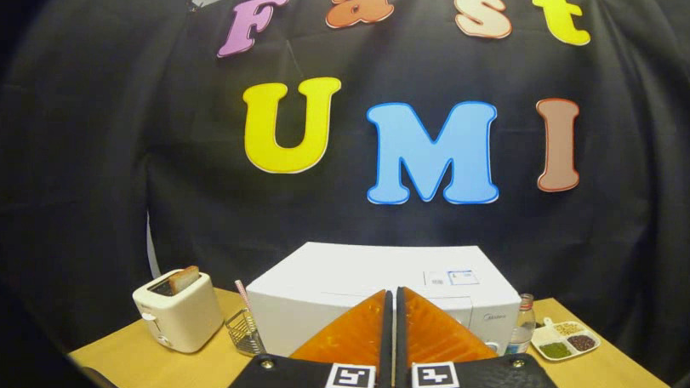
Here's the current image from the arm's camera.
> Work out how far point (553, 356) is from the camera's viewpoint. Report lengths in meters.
0.357 m
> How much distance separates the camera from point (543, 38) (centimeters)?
56.5 cm
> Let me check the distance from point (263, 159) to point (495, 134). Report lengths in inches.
25.3 in
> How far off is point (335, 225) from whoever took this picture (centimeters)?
74.4 cm
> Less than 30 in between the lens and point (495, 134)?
yes
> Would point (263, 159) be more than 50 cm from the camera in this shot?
yes
